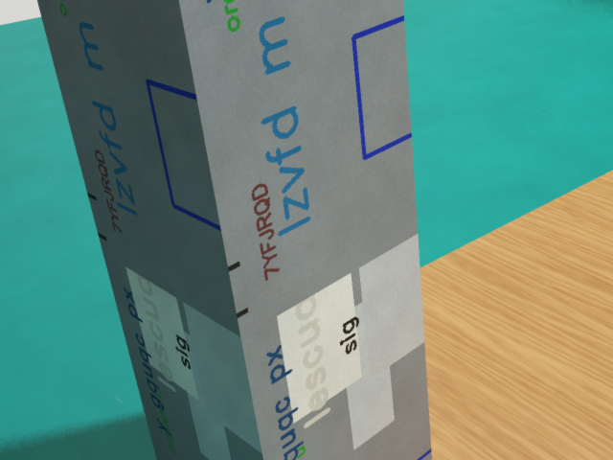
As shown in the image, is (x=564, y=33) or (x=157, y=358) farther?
(x=564, y=33)

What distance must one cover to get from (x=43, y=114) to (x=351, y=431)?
501mm

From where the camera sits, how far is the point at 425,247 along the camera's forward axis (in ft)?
1.47

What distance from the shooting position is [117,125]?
0.779 ft

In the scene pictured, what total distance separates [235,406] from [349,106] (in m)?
0.09

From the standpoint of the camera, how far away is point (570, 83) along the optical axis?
62.4 cm

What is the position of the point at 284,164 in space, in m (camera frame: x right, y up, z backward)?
(-0.006, 0.017, -0.225)

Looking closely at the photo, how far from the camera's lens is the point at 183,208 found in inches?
8.96

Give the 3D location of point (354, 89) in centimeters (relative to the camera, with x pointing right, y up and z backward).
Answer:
(1.3, 3.7, -23.4)

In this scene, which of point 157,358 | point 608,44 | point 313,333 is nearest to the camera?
point 313,333

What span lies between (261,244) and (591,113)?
406 millimetres

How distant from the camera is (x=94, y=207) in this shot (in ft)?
0.90

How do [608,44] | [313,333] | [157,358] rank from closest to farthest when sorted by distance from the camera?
1. [313,333]
2. [157,358]
3. [608,44]

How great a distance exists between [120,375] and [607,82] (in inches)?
16.18

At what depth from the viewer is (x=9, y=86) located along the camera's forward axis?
2.541 ft

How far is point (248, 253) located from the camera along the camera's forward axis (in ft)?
0.74

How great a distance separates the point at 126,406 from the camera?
1.187 feet

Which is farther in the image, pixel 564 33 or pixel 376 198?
pixel 564 33

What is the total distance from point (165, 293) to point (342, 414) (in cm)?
6.6

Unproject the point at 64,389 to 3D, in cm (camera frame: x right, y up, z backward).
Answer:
(-10.4, -6.8, -37.7)

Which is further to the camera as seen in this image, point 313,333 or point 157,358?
point 157,358

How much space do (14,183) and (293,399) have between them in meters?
0.39

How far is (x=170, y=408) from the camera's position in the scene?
0.962 feet
